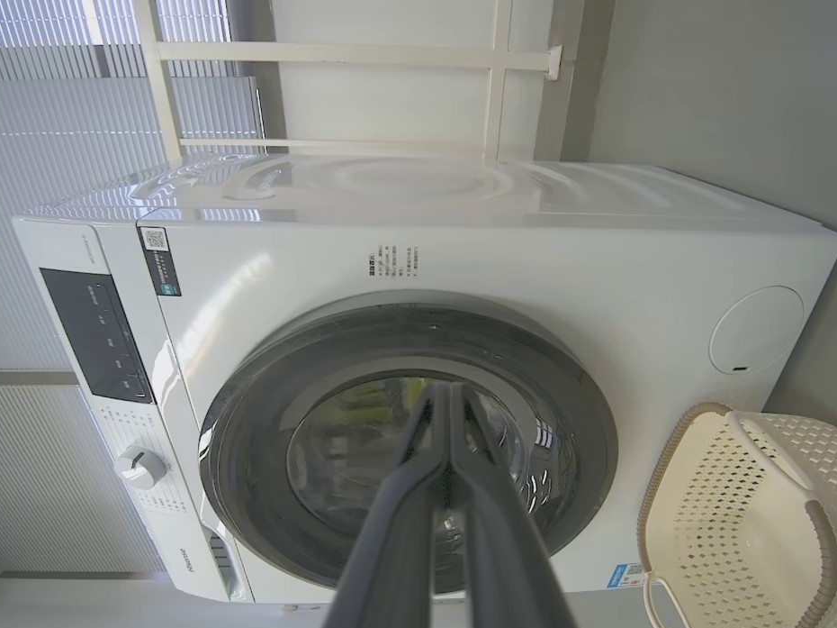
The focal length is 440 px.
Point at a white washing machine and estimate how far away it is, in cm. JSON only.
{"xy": [281, 286], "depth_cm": 40.4}
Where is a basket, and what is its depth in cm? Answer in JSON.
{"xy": [789, 541], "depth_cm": 51.4}
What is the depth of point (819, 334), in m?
0.453
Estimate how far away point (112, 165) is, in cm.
107.3
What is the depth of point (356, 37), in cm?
97.1
